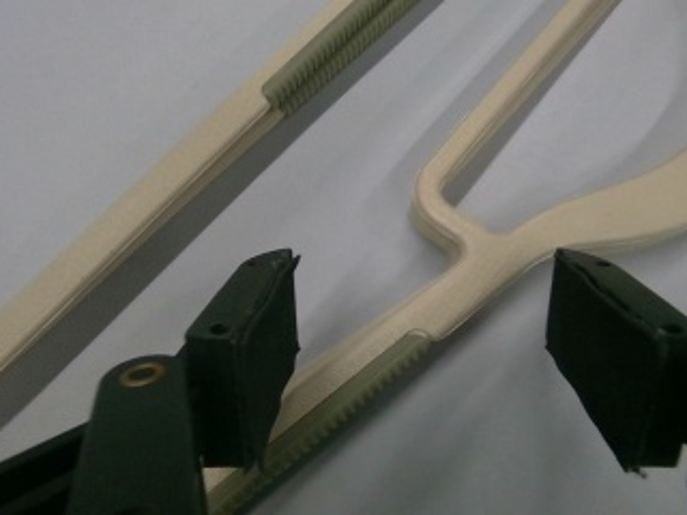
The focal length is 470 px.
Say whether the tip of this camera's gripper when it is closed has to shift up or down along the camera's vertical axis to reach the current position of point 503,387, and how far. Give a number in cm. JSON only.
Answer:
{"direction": "down", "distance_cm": 2.6}

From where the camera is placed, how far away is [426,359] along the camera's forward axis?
0.395 feet

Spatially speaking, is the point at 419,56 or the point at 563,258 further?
the point at 419,56

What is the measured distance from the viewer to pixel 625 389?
0.07 m

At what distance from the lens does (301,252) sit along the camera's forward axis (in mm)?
135

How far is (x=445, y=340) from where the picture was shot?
0.12 meters

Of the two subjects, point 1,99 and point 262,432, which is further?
point 1,99

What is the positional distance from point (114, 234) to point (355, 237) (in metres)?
0.07

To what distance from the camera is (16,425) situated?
0.409ft

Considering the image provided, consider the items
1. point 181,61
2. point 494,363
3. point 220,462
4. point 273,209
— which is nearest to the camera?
point 220,462

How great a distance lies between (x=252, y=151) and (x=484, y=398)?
100mm

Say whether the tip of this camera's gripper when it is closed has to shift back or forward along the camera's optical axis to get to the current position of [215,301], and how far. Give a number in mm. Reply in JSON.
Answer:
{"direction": "back", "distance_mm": 34}

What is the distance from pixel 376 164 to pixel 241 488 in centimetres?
9.4

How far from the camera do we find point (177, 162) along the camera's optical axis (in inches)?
5.85

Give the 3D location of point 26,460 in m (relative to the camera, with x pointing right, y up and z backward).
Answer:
(-0.042, -0.027, -0.065)

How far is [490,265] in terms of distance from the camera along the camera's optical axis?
0.12m

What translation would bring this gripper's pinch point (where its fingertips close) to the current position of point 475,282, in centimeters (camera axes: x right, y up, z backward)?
(1.6, 0.1, -0.5)

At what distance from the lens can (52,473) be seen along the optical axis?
6.6 centimetres

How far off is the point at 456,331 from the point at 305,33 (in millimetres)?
113

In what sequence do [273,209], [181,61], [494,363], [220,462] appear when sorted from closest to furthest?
1. [220,462]
2. [494,363]
3. [273,209]
4. [181,61]

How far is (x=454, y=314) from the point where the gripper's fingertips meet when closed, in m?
0.01

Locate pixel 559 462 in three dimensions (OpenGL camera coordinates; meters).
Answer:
(0.052, -0.050, -0.108)

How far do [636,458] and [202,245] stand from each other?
4.56 inches

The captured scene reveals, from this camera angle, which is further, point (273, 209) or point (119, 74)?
point (119, 74)

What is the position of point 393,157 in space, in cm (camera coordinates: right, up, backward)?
(1.6, 3.1, -14.3)

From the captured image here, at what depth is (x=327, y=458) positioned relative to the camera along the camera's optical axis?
114 millimetres

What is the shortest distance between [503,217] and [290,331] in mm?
74
